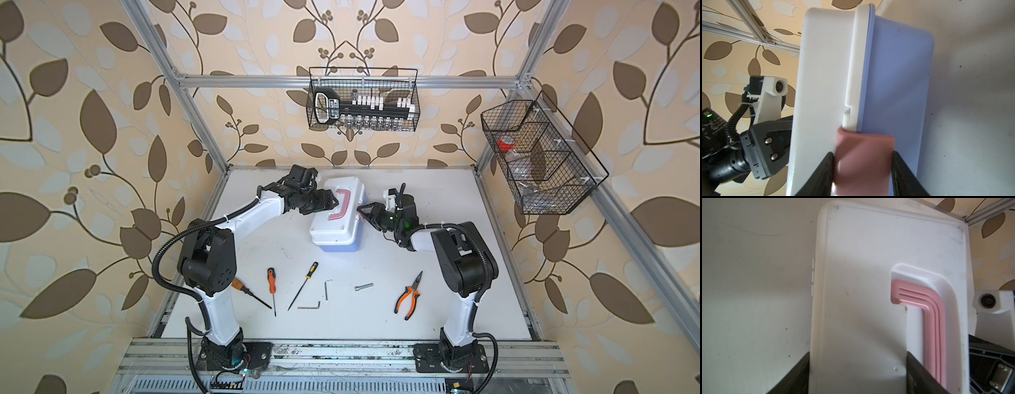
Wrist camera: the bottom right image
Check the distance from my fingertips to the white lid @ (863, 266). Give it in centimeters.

7.3 cm.

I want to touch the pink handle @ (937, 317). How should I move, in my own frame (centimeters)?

Right 7.5 cm, then up 2.6 cm, then forward 2.0 cm.

